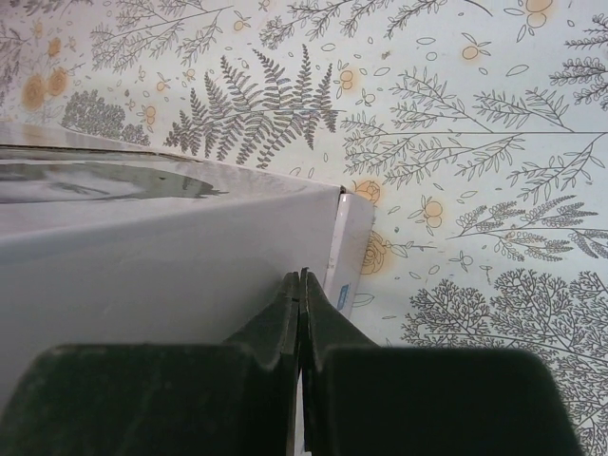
- ok so the spot at pixel (167, 80) and the spot at pixel (216, 301), which one is further away from the camera in this shot
= spot at pixel (167, 80)
- Looking at this photo, what's the depth of the spot at pixel (90, 38) (meters)? Digits only.
= 0.366
- Find the distance between the spot at pixel (482, 263) and the camera. Measure in meters. Digits only.
= 0.219
- Give the depth of the spot at pixel (291, 62) relative to the camera. Measure in meters. Digits only.
= 0.275
- Let me know the depth of the spot at pixel (210, 266). Measure in meters. Digits only.
= 0.111
